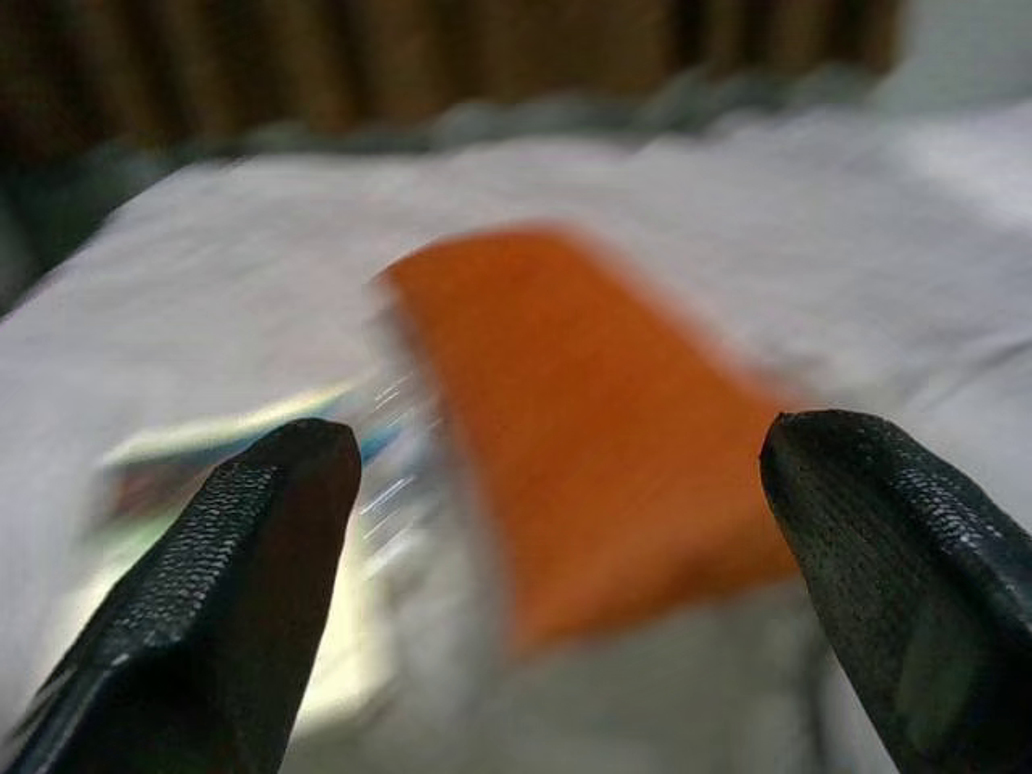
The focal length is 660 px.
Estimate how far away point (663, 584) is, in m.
0.33
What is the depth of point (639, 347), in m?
0.46
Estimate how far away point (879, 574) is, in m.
0.07
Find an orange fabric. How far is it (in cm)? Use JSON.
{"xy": [610, 442], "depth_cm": 38.1}
